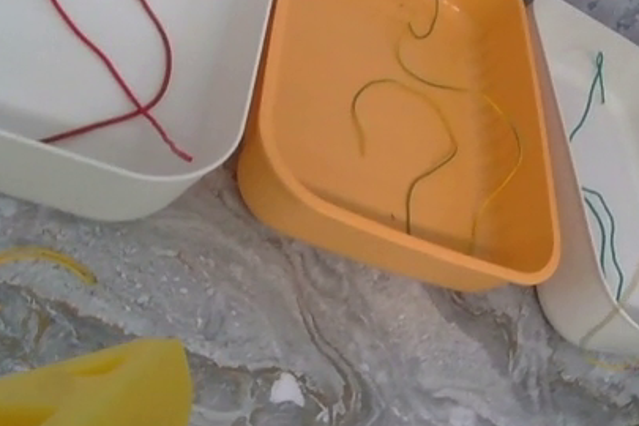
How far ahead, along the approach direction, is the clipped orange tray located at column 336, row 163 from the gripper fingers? About 13.2 inches
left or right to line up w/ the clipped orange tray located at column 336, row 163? Left
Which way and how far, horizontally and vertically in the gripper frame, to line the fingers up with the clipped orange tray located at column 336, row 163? 2.3 inches to the left and 5.5 inches down
